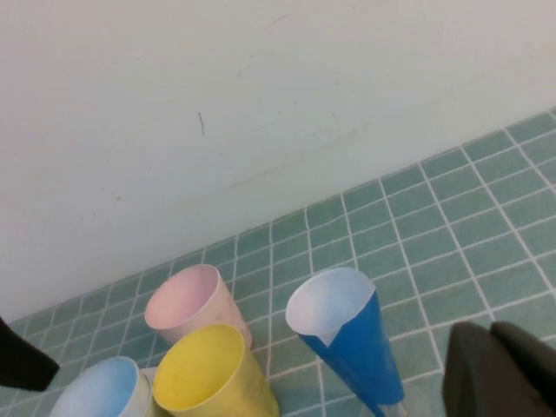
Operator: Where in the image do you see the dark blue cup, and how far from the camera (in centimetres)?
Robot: (347, 343), 29 centimeters
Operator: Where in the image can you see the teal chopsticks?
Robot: Not in this picture.
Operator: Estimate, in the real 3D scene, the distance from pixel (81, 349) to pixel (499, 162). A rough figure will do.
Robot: ~47 centimeters.
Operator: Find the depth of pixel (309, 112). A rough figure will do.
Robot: ~53 centimeters.
